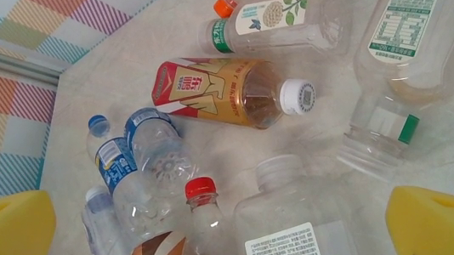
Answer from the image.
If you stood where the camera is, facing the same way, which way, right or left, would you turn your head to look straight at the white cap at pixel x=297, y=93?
Right
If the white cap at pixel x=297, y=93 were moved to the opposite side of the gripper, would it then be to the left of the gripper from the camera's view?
Yes
